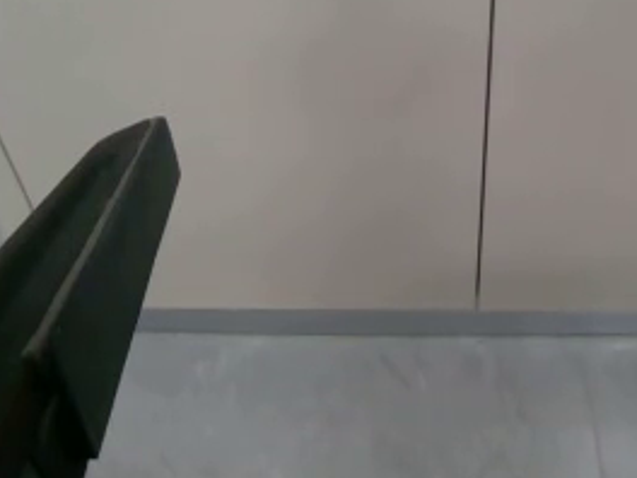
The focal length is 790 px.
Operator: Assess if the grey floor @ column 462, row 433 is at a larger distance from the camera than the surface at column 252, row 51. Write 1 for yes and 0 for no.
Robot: 1
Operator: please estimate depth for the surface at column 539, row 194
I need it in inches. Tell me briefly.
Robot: Maybe 27.1 inches.
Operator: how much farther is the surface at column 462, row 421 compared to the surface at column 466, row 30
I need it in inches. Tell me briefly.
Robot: 10.9 inches behind.
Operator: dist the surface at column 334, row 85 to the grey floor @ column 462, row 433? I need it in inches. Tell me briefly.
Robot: Looks like 16.5 inches.
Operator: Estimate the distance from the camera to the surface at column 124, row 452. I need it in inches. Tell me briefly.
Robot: About 34.5 inches from the camera.
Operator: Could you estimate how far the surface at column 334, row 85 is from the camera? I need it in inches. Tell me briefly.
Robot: Maybe 24.7 inches.
